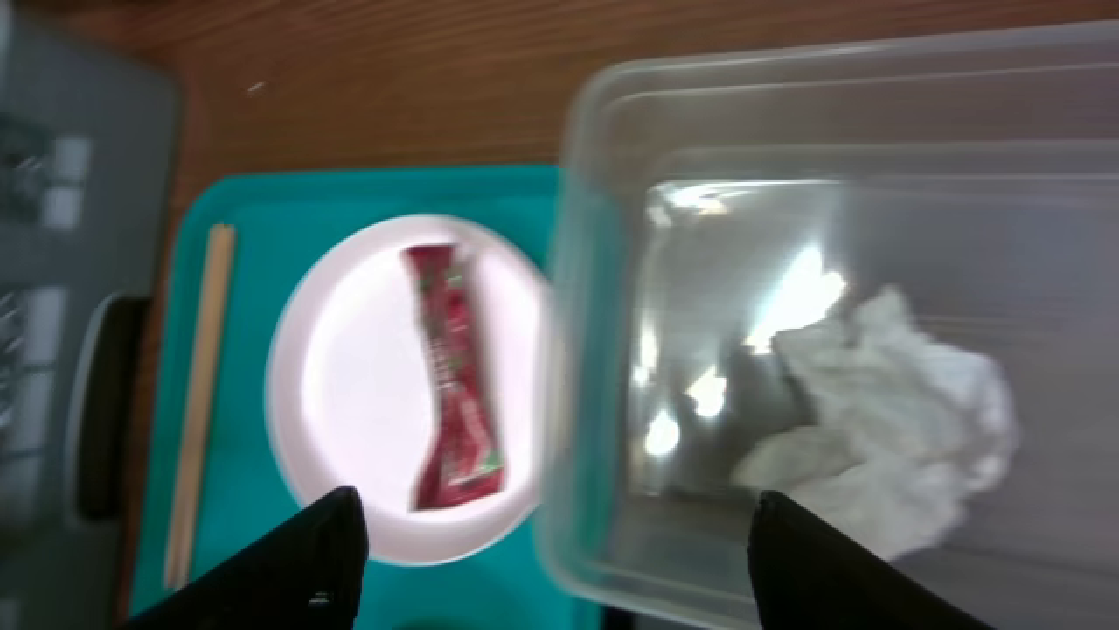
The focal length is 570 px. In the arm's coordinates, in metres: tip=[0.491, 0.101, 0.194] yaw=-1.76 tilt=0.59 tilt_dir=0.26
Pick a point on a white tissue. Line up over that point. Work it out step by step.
White tissue: pixel (906, 447)
Where the gripper would land: (665, 422)
Gap right in the image ≈ 0.092 m
Gap up in the image ≈ -0.003 m
Image right, in the arm's axes = (cos(yaw), sin(yaw)) = (cos(-1.76), sin(-1.76)) = (-0.188, -0.982)
Image up, in the arm's axes = (-sin(yaw), cos(yaw)) = (0.982, -0.188)
Move = gap right * image right + gap up * image up = 0.092 * (-0.188, -0.982) + (-0.003) * (0.982, -0.188) = (-0.020, -0.090) m
Target = tip + move = (0.491, 0.101) + (-0.020, -0.090) = (0.471, 0.011) m
Distance to move = sqrt((-0.020)^2 + (-0.090)^2) = 0.092 m
Lined up before moving (within 0.02 m)? 0.092 >= 0.02, so no
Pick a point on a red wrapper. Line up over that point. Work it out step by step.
Red wrapper: pixel (464, 469)
Where the gripper would land: (665, 422)
Gap right in the image ≈ -0.108 m
Gap up in the image ≈ -0.029 m
Image right, in the arm's axes = (cos(yaw), sin(yaw)) = (cos(-1.76), sin(-1.76)) = (-0.188, -0.982)
Image up, in the arm's axes = (-sin(yaw), cos(yaw)) = (0.982, -0.188)
Move = gap right * image right + gap up * image up = -0.108 * (-0.188, -0.982) + (-0.029) * (0.982, -0.188) = (-0.008, 0.112) m
Target = tip + move = (0.491, 0.101) + (-0.008, 0.112) = (0.483, 0.213) m
Distance to move = sqrt((-0.008)^2 + 0.112^2) = 0.112 m
Lined up before moving (within 0.02 m)? 0.112 >= 0.02, so no
